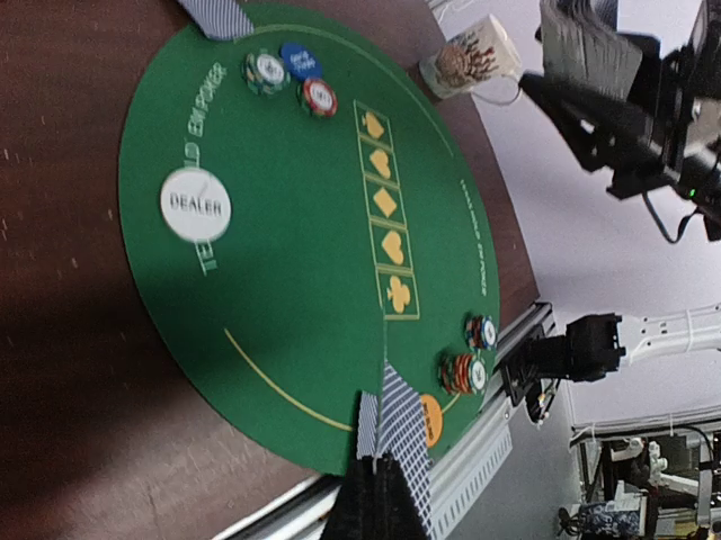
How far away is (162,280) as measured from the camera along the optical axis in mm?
188

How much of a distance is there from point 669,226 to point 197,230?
726 mm

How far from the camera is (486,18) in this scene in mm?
430

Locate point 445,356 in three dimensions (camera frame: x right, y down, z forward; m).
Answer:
(0.075, 0.076, 0.376)

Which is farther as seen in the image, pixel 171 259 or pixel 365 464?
pixel 171 259

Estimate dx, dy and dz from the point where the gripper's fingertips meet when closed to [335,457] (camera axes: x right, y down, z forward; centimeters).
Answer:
(-2.6, 7.1, 15.2)

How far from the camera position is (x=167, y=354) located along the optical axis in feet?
0.60

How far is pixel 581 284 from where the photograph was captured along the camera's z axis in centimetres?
65.8

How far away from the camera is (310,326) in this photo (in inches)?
10.19

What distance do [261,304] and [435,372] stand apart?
193 millimetres

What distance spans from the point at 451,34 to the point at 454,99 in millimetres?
288

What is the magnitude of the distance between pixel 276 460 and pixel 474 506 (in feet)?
0.86

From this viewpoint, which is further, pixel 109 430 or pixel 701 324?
pixel 701 324

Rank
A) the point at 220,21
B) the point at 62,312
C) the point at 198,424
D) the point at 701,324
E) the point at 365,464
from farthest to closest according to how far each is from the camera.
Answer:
the point at 701,324 → the point at 220,21 → the point at 198,424 → the point at 62,312 → the point at 365,464

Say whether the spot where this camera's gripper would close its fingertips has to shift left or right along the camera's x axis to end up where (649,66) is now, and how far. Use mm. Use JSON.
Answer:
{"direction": "right", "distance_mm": 168}

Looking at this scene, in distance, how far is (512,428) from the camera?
0.46 m

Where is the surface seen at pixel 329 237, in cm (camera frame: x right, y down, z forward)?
(-3.3, -3.4, 29.2)

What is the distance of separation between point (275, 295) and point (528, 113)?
657 millimetres

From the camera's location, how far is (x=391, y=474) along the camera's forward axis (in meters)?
0.08

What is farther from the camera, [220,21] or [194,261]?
[220,21]

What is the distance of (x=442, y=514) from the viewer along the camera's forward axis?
0.31 meters

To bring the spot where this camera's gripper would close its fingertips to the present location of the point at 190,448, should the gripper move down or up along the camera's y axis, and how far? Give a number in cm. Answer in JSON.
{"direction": "down", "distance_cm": 3.9}

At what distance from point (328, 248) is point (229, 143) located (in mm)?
109

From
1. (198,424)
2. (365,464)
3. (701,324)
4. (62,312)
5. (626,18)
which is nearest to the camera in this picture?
(365,464)

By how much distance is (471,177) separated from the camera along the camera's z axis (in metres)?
0.54

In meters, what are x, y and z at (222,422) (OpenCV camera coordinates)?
(-0.085, 0.081, 0.196)

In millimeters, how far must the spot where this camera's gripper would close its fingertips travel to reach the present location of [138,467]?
141
